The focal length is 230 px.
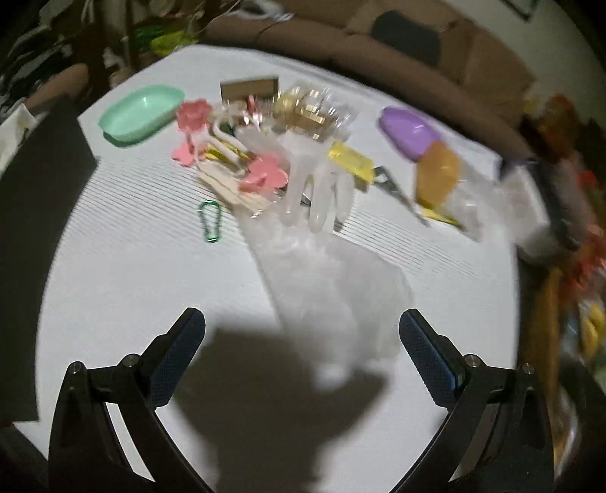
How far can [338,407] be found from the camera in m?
0.152

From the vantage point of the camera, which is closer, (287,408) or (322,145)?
(287,408)

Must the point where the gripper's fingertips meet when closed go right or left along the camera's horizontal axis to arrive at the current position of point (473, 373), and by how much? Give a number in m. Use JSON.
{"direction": "right", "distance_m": 0.058}

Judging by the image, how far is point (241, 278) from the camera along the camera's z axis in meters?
0.186

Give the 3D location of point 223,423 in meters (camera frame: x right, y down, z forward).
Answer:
(-0.058, 0.133, 0.130)

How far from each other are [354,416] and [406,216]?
21.9cm

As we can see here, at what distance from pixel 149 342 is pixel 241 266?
0.334 feet

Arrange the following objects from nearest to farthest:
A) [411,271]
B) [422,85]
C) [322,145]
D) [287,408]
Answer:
[287,408] < [411,271] < [322,145] < [422,85]

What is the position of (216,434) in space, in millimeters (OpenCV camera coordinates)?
(-63, 143, 124)

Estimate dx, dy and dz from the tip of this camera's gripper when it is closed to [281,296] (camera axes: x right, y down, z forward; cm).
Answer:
(-1.6, 0.7, 5.6)

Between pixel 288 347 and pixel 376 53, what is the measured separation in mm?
1067

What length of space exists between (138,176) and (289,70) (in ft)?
1.172

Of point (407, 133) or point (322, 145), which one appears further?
point (407, 133)

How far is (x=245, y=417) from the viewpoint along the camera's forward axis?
5.36 inches

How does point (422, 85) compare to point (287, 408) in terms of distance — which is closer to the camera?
point (287, 408)

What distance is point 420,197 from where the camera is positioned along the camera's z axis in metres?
0.267

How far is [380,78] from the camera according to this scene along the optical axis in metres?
0.711

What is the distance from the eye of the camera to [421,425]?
149 millimetres

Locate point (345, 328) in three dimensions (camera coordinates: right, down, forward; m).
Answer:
(0.037, 0.070, 0.184)

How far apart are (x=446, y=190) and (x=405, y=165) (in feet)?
0.296

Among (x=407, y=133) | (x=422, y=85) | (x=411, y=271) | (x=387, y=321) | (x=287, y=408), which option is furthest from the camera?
(x=422, y=85)

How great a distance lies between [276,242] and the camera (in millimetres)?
208

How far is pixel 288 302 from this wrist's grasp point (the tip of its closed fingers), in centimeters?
5.7

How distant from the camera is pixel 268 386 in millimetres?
151

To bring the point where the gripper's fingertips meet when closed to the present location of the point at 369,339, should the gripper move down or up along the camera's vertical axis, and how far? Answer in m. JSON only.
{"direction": "down", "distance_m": 0.046}

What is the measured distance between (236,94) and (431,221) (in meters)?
0.290

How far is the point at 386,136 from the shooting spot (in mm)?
327
